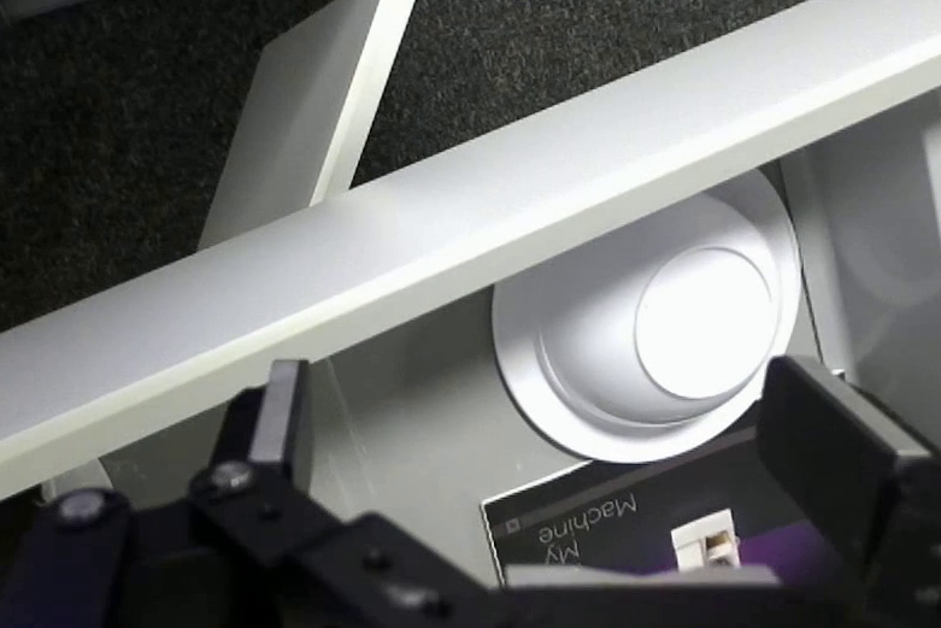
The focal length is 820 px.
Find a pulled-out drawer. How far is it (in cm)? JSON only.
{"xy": [381, 248], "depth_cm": 26.2}
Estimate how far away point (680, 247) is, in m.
0.355
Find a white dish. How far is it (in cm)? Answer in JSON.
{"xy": [701, 328], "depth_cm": 36.3}
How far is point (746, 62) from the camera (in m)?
0.331
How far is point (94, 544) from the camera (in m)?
0.102
